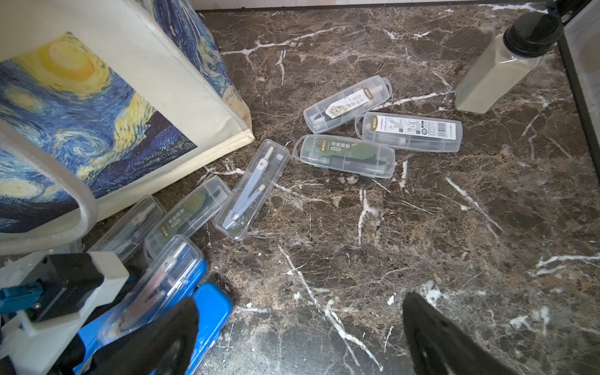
How far should you strafe to line up with the capped bottle at <496, 74>, in centimeters? Digits only. Positive means right. -> +22.6
In the image seen by the wrist camera, must the arm shift upward or downward to aim at the capped bottle at <496, 74>? -> up
What depth does the camera see the capped bottle at <496, 74> at, in centimeters? Digits only. -> 24.1
